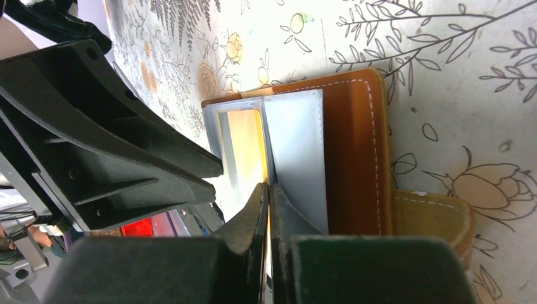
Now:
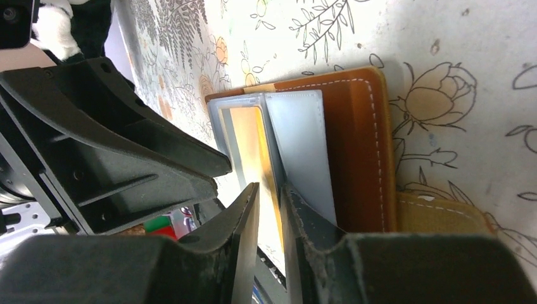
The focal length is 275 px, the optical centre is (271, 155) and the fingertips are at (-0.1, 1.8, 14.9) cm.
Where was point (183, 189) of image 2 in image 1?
[183, 193]
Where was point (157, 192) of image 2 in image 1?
[156, 193]
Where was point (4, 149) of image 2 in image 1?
out of view
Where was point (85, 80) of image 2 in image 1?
[70, 68]
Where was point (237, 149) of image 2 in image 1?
[232, 152]
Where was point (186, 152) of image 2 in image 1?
[181, 154]
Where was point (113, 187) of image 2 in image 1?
[111, 188]
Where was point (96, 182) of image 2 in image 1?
[92, 180]
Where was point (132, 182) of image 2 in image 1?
[131, 184]
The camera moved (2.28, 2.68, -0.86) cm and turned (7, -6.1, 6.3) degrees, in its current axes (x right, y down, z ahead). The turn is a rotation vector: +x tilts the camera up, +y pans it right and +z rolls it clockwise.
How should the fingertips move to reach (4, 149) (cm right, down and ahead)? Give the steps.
Match in image 1: out of view, so can't triangulate
Depth by eye ≈ 14.8 cm
Right of the camera ≈ -14.6 cm
Down from the camera ≈ -0.3 cm
From the fingertips = (right, down, depth) − fingertips = (-14.6, -0.3, 14.8) − (-0.1, 1.8, 14.9) = (-14.5, -2.1, -0.1) cm
Would the fingertips close on that exact spot? no
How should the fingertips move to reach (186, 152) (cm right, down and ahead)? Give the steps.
Match in image 1: (181, 154)
Lens distortion: small
With the camera's turn undone = (181, 154) rotated by (-7, 6.1, -6.3) degrees = (214, 195)
Parallax in y = 195 − 152 = 43 px
Pixels from centre = 195 − 155 = 40 px
Depth = (focal length × move down − pixels from centre × move ahead) ÷ parallax = (275 × 2.68 − 40 × (-0.86)) ÷ 43 = (737 − (-34.4)) ÷ 43 = 771.4 ÷ 43 = 17.9 cm
Right of the camera = (x − centre x) × depth ÷ focal length = (186 − 271) × 17.9 ÷ 275 = -5.5 cm
Down from the camera = (y − centre y) × depth ÷ focal length = (152 − 155) × 17.9 ÷ 275 = -0.2 cm
From the fingertips = (right, down, depth) − fingertips = (-5.5, -0.2, 17.9) − (-0.1, 1.8, 14.9) = (-5.4, -2.0, 3.0) cm
Would the fingertips close on that exact spot? no
